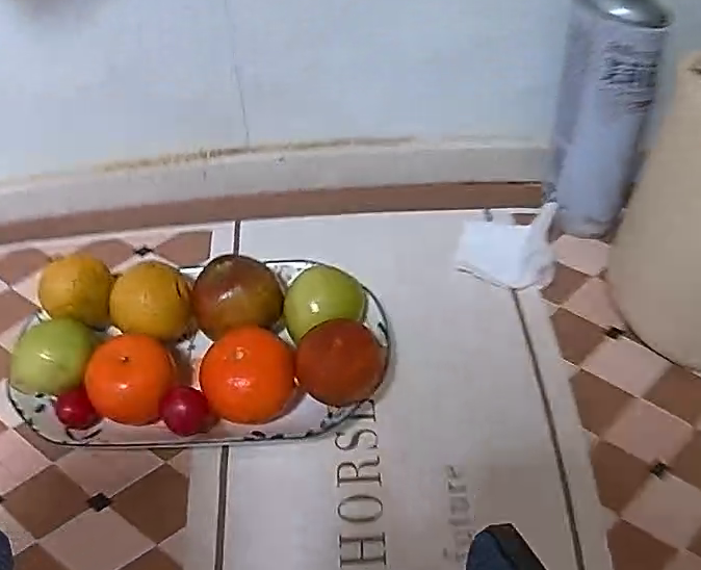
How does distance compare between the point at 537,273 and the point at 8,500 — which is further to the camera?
the point at 537,273

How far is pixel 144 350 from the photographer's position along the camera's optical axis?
1.333 ft

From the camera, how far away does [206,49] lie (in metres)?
0.499

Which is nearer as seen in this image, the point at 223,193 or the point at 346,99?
the point at 346,99

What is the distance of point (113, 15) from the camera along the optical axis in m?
0.463

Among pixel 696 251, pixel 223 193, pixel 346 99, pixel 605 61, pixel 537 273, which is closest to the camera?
pixel 696 251

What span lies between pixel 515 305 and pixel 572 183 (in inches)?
4.84

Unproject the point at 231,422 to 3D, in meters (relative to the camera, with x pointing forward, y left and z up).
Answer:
(0.407, 0.077, -0.089)

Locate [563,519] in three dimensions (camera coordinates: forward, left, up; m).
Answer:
(0.383, -0.143, -0.146)

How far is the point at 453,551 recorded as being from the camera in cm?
36.9

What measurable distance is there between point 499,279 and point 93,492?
350 millimetres

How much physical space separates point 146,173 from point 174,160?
2.9cm

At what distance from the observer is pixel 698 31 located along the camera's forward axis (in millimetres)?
501

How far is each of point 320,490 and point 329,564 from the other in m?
0.051

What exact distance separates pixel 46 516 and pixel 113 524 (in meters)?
0.051

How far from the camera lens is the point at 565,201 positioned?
21.55 inches

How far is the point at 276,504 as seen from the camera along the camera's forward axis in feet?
1.281

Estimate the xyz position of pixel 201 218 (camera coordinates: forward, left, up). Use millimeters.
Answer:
(581, 136, 62)

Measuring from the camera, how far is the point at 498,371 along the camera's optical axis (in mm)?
463

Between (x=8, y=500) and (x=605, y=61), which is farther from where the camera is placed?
(x=605, y=61)

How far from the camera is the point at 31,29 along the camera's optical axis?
45.8 cm

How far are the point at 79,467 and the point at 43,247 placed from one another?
0.252m

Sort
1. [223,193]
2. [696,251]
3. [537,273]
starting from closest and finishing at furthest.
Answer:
[696,251] < [537,273] < [223,193]
